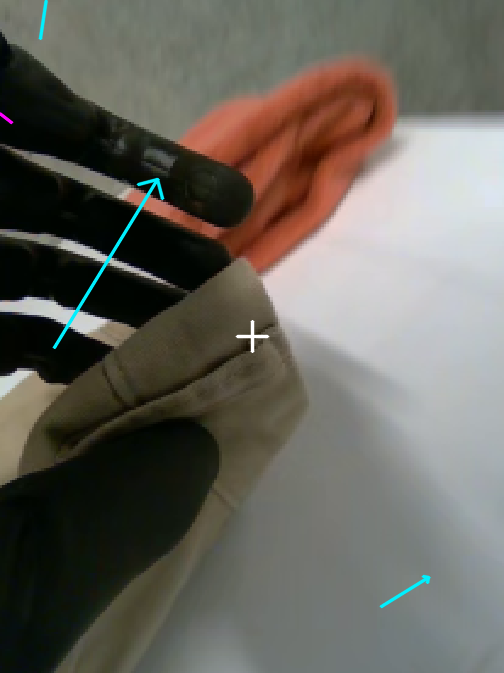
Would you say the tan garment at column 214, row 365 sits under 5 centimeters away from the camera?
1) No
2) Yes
1

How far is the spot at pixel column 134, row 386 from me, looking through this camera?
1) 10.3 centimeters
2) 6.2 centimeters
1

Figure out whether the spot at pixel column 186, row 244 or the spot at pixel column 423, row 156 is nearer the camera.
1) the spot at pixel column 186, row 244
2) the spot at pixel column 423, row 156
1

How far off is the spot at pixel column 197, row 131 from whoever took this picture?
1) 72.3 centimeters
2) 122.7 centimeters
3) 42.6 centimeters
3

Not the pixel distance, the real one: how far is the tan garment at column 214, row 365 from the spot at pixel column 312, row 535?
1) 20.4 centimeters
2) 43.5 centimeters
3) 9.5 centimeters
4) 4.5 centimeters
3

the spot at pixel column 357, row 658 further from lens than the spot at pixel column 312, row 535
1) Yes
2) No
2

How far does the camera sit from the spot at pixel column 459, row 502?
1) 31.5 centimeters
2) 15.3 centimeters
2

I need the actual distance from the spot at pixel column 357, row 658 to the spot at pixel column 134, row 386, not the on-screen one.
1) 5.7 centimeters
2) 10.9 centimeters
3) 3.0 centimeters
2

